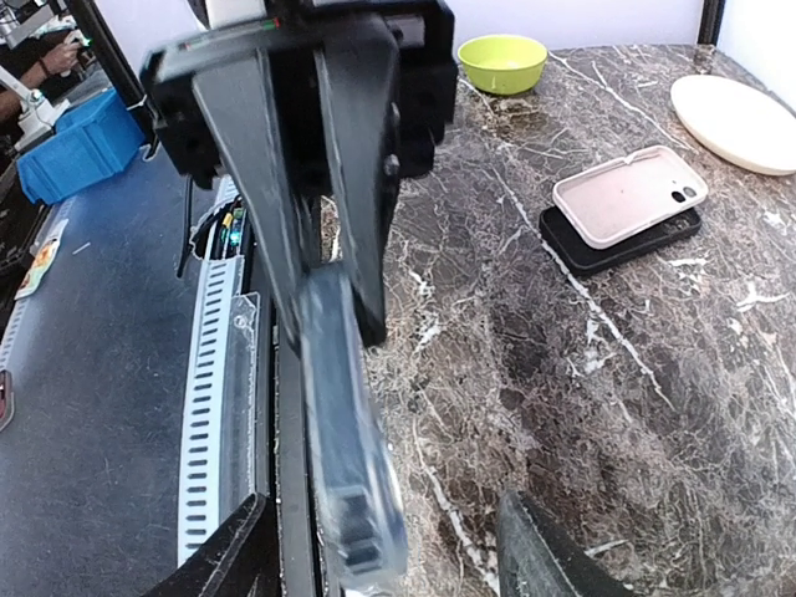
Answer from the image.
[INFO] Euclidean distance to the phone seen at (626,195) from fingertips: 35.4 centimetres.
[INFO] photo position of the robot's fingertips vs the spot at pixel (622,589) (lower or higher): Higher.
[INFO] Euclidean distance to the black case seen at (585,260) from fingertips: 28.6 centimetres.
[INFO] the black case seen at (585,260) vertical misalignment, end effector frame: 2.1 centimetres down.
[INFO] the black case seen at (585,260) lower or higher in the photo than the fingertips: Higher.
